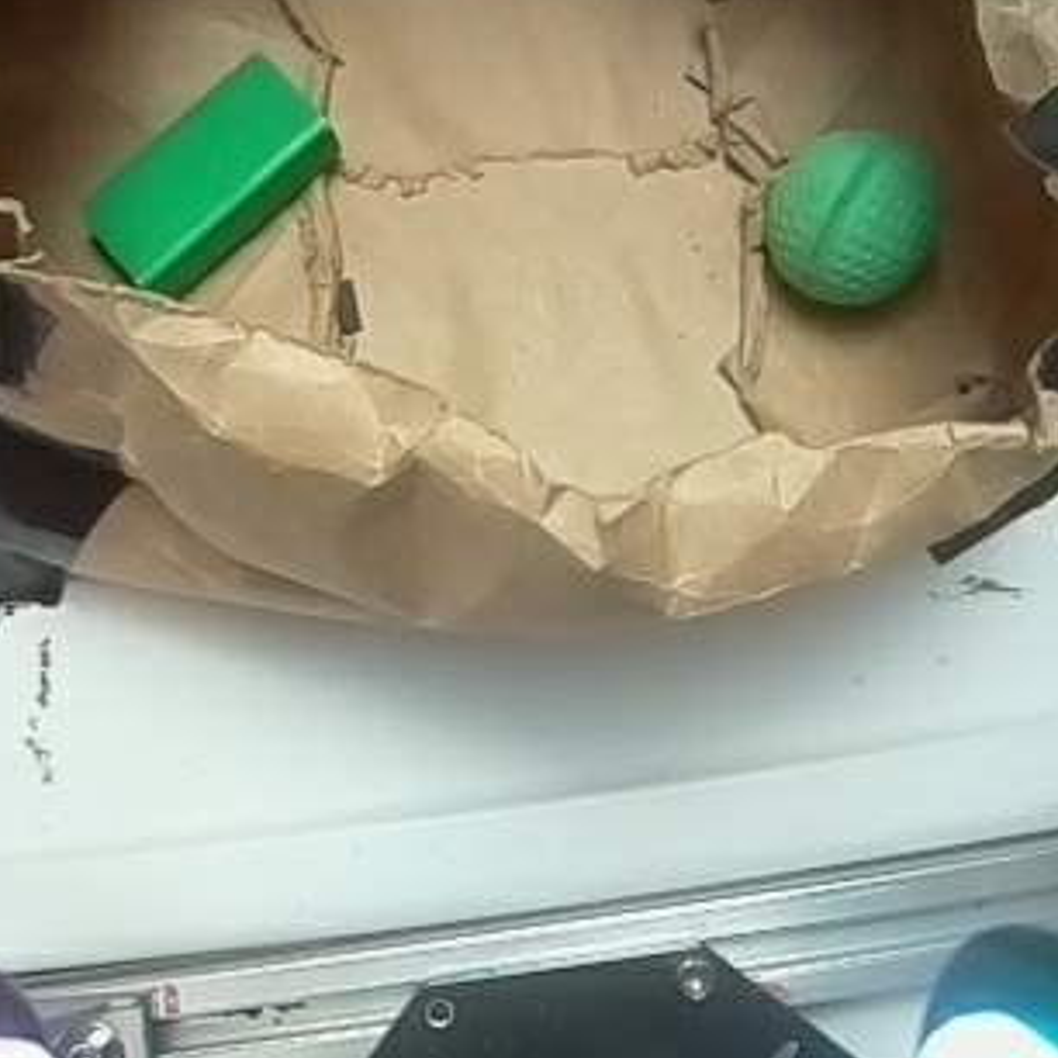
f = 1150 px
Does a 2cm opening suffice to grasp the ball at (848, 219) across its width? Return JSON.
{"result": false}
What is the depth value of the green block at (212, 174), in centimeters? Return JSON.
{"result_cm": 27.7}
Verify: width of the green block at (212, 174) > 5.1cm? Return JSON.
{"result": false}
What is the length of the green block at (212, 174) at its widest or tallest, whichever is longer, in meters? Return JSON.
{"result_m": 0.063}
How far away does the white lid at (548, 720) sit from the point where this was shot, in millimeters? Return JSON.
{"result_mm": 284}
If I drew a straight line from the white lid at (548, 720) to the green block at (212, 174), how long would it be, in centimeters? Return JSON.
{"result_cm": 15.8}
